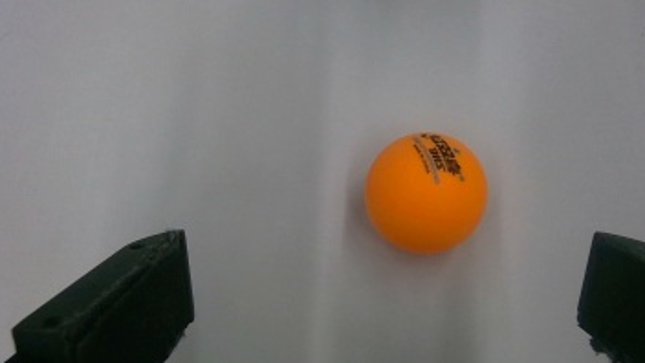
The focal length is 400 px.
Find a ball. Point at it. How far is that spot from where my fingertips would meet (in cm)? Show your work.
Where the fingertips would meet: pixel (383, 244), depth: about 11.4 cm
Ball: pixel (427, 193), depth: about 11.5 cm
Ahead = object depth - fingertip depth = 11.5 - 11.4 = 0.1 cm
Right of the fingertips: about 1.3 cm
Down from the fingertips: about -1.5 cm
Straight-line distance = sqrt(ahead^2 + right^2 + down^2) = sqrt(0.1^2 + 1.3^2 + (-1.5)^2) = 2.0 cm
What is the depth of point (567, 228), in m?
0.147
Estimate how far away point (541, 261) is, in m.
0.146
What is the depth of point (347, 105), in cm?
16.7
